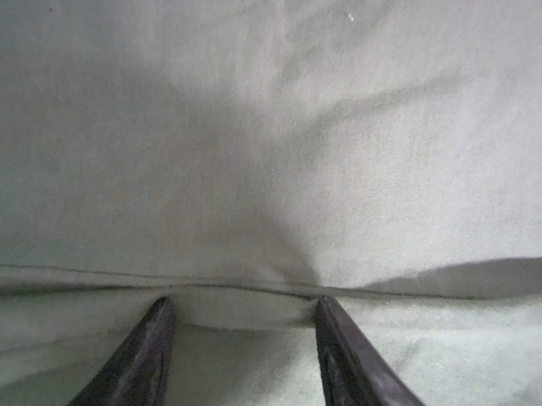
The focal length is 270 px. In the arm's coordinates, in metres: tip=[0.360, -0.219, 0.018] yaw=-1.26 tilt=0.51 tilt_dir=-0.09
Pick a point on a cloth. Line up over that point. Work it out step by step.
Cloth: pixel (243, 124)
Going straight down, the gripper lands at: (238, 316)
Offset right in the picture ≈ 0.002 m
Offset up in the picture ≈ 0.065 m
Picture right, in the arm's axes = (cos(yaw), sin(yaw)) = (cos(-1.26), sin(-1.26)) = (0.306, -0.952)
Picture up, in the arm's axes = (-sin(yaw), cos(yaw)) = (0.952, 0.306)
Move = offset right * picture right + offset up * picture up = 0.002 * (0.306, -0.952) + 0.065 * (0.952, 0.306) = (0.062, 0.018) m
Goal = tip + move = (0.360, -0.219) + (0.062, 0.018) = (0.422, -0.201) m
Length of the move = sqrt(0.062^2 + 0.018^2) = 0.065 m
Lined up to begin with (within 0.02 m)? 0.065 >= 0.02, so no
